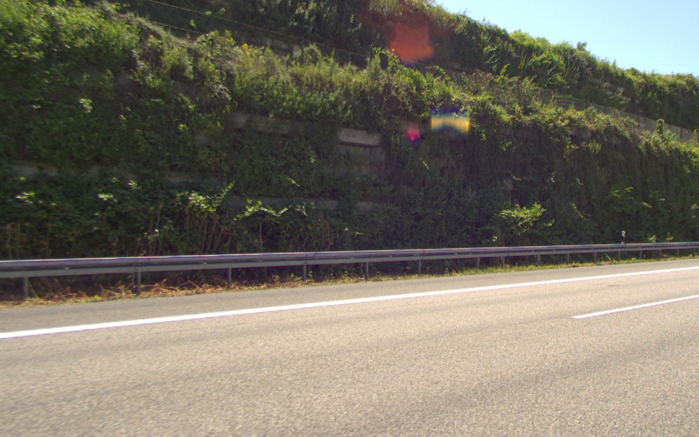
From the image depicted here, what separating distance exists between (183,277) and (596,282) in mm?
10641

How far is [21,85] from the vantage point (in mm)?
14098

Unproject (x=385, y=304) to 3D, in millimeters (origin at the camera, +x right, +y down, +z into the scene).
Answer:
(695, 1543, 10194)

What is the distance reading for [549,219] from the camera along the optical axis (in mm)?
24143

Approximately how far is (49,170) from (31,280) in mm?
3561

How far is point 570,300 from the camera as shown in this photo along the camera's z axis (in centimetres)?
1048

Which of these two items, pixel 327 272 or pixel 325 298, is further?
pixel 327 272

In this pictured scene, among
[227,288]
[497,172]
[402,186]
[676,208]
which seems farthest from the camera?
[676,208]

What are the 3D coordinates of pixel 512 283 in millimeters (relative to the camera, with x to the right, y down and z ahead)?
(4145, 1595, 13511)

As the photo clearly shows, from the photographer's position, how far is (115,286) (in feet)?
46.4

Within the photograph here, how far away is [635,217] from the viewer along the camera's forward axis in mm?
29113

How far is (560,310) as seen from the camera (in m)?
9.24

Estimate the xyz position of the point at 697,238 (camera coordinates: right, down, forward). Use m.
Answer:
(22.22, 1.19, 32.73)

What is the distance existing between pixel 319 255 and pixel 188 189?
4.07m

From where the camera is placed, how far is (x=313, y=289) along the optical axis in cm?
1259

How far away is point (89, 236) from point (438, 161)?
12.6 m

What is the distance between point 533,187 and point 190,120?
50.0ft

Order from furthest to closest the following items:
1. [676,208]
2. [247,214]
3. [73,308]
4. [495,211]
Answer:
[676,208], [495,211], [247,214], [73,308]

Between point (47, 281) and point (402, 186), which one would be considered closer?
point (47, 281)

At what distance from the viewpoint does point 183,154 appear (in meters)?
15.8

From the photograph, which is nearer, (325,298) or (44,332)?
(44,332)

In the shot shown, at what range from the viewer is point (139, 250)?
47.4ft

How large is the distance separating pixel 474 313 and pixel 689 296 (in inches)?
205
